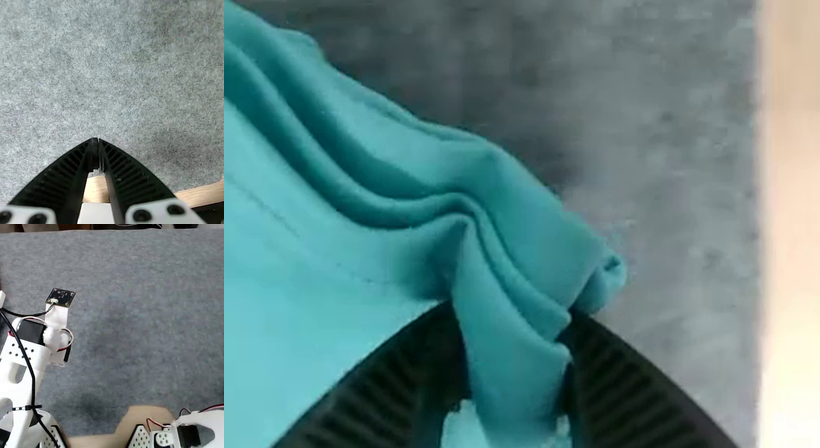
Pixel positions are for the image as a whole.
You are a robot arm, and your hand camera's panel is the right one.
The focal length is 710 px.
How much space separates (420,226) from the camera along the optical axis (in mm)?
135

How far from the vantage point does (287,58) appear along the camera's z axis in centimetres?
12.7

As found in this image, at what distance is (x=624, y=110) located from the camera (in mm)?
145

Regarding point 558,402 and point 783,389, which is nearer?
point 558,402

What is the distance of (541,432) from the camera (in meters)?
0.13

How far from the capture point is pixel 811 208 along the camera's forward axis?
14.7cm

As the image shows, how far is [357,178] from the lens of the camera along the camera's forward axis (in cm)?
13.5

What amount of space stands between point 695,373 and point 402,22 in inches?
3.90

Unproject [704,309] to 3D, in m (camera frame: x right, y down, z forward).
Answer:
(0.041, 0.019, 0.156)

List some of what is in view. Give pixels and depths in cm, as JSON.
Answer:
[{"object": "teal shirt", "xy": [251, 269], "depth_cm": 14.0}]

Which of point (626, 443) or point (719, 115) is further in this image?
point (719, 115)

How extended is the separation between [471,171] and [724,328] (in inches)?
2.70

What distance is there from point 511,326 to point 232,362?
0.06 meters

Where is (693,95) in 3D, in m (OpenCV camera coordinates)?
(0.035, -0.026, 0.143)

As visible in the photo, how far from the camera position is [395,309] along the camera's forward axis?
5.57 inches

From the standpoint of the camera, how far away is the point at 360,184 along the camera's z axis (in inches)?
5.32

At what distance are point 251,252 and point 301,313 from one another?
0.051 ft
